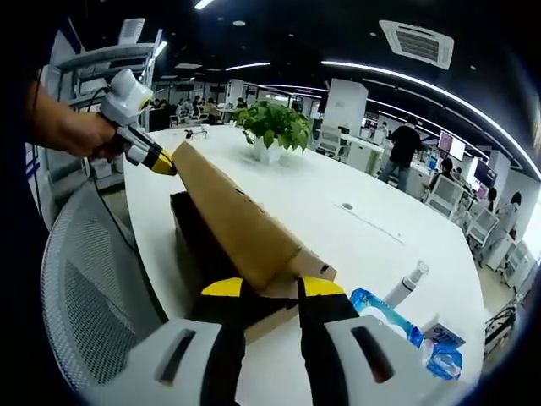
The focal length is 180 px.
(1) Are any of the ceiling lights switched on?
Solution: Yes, long strips of light are glowing on the ceiling.
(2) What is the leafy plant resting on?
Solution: The white table
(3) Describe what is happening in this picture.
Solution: Two grippers with yellow tips are handling a brown cardboard box at a white table in a large office, with people working in the background.
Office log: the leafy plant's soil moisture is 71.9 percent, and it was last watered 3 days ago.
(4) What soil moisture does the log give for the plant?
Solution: 71.9 percent
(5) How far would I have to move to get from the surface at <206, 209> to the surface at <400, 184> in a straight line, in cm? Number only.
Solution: 300.3
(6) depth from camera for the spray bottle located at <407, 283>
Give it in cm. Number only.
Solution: 20.1
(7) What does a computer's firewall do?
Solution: It monitors network traffic and blocks connections that its rules do not allow.
